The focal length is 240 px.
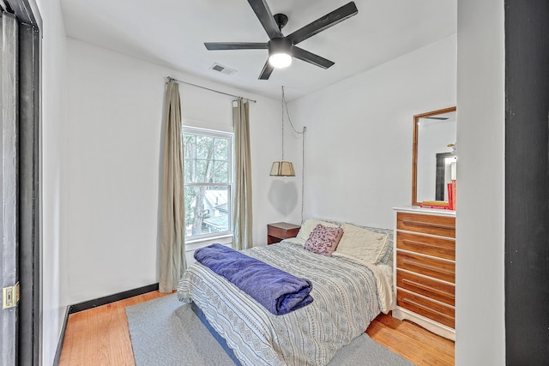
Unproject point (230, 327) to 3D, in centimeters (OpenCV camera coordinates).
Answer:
(-33, 107, 180)

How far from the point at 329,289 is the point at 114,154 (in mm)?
2674

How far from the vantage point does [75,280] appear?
2531 millimetres

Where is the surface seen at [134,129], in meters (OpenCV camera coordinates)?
(-1.66, -0.64, 2.89)

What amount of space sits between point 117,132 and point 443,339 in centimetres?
385

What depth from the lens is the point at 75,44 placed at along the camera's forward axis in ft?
8.24

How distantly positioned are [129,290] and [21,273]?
2122mm

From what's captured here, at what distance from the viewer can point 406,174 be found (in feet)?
9.22

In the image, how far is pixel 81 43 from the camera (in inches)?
100

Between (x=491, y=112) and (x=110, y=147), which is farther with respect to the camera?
(x=110, y=147)

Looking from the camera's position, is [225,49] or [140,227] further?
[140,227]

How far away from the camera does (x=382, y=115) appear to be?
3.06 m

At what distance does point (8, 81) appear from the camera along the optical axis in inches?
39.4

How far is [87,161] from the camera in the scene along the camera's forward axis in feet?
8.50

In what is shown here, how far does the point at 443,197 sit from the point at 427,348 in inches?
54.6

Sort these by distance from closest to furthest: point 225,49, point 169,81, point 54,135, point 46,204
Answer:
point 46,204 < point 54,135 < point 225,49 < point 169,81

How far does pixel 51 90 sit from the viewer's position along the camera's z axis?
1.60 metres

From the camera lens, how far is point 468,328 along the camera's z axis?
1.68 feet

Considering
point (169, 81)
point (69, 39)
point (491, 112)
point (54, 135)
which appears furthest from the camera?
point (169, 81)

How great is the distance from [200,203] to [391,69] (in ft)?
10.0

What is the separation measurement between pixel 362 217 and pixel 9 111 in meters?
3.26

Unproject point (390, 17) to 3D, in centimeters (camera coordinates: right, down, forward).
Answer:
(103, -147, 216)

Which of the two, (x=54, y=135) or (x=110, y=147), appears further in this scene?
(x=110, y=147)
